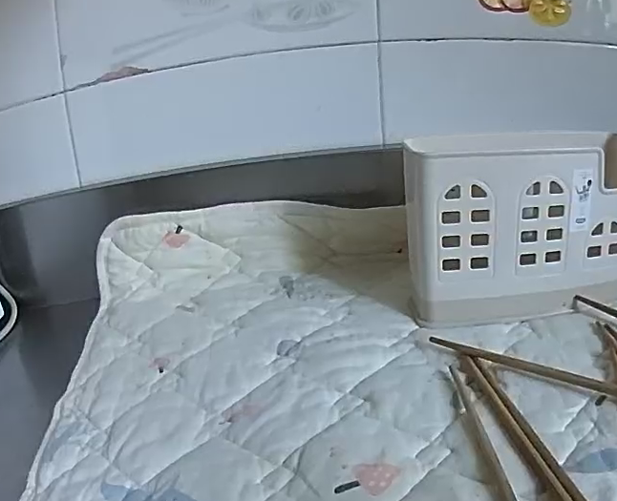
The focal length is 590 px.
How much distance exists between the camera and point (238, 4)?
0.550 m

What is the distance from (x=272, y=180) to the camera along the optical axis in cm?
59.3

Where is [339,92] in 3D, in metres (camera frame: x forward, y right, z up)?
(0.582, 0.027, 0.161)

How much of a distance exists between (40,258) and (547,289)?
0.538 metres

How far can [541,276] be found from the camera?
445 millimetres

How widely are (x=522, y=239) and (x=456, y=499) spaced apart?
0.735 feet

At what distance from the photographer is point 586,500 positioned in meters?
0.263

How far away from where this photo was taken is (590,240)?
438 millimetres

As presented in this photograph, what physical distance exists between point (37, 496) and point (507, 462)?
0.970 feet

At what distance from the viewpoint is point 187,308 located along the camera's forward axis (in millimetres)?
550

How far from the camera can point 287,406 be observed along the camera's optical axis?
38.7cm

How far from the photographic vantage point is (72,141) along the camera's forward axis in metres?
0.602

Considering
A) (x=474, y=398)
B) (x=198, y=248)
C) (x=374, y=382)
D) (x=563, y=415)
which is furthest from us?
(x=198, y=248)

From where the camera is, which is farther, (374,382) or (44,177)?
(44,177)

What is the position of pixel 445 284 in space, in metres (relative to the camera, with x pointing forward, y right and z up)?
(0.450, 0.107, -0.026)

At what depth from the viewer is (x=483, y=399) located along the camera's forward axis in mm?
365

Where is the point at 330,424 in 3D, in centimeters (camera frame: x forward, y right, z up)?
(36.2, 1.3, -10.9)

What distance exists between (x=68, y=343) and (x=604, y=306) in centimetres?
49.8

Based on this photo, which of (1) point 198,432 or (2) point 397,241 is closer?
(1) point 198,432

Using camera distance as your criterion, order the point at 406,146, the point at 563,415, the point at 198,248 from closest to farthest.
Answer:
the point at 563,415, the point at 406,146, the point at 198,248

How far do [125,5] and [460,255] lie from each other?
0.418 meters

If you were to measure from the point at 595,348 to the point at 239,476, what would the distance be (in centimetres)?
27.5

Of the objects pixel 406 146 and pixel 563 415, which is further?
pixel 406 146
